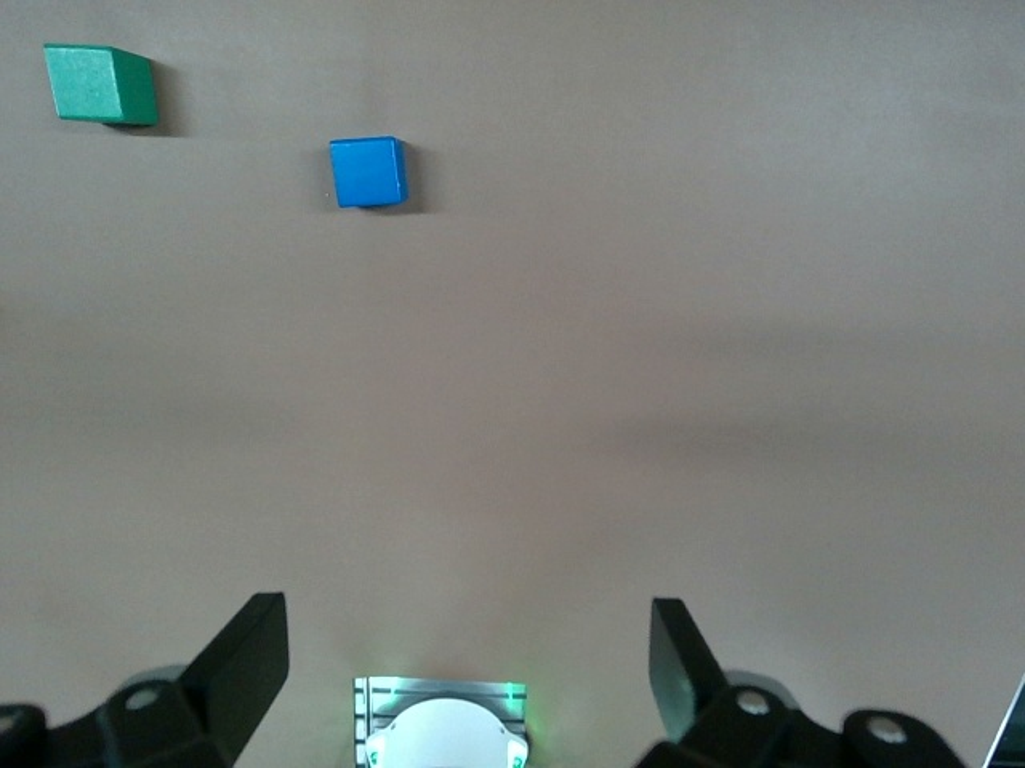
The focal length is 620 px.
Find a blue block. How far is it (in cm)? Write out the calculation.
Location: (369, 167)
Edges: (334, 175), (404, 167)
Apparent size = sqrt((404 - 334)^2 + (175 - 167)^2) = 70 px
Actual size: about 5.4 cm
Distance from the camera = focal length * actual size / apparent size = 620 * 5.4 / 70 = 47.8 cm
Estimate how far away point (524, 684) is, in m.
0.712
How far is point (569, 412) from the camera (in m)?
0.597
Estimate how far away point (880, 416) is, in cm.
60.7
